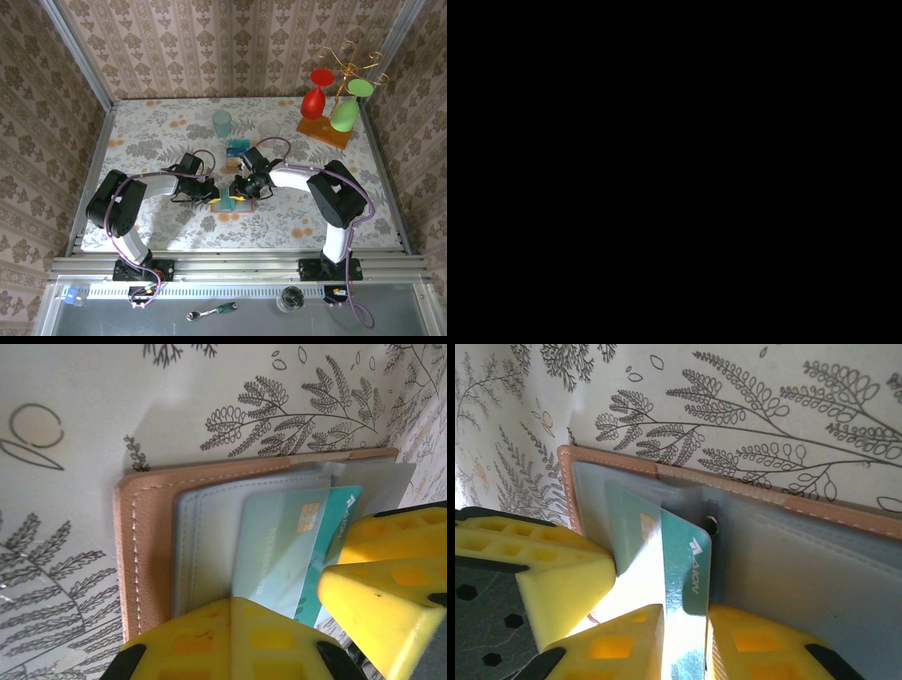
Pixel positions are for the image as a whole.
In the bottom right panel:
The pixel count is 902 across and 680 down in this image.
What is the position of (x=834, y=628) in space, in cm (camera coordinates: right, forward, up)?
(3.8, 6.7, -2.9)

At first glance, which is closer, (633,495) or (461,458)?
(633,495)

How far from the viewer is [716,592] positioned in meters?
0.092

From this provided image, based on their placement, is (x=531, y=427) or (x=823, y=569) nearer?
(x=823, y=569)

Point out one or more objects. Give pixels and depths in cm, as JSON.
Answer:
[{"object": "open card holder", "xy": [790, 554], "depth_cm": 6.9}, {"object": "teal credit card", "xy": [678, 547], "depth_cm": 8.2}]

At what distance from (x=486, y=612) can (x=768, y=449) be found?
0.333 ft

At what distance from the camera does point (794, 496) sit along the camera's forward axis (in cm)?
6.9

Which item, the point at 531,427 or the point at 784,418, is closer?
the point at 784,418

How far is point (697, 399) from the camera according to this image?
76 millimetres

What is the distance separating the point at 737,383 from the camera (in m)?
0.068

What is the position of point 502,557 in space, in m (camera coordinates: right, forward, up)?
(-0.062, 0.094, -0.016)

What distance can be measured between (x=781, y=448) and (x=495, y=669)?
0.119 meters

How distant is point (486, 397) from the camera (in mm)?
155

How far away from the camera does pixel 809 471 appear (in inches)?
2.58

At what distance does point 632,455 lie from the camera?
101 millimetres

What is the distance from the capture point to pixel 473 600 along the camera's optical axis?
0.285ft

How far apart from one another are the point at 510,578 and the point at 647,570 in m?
0.045

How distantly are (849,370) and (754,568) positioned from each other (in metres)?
0.052
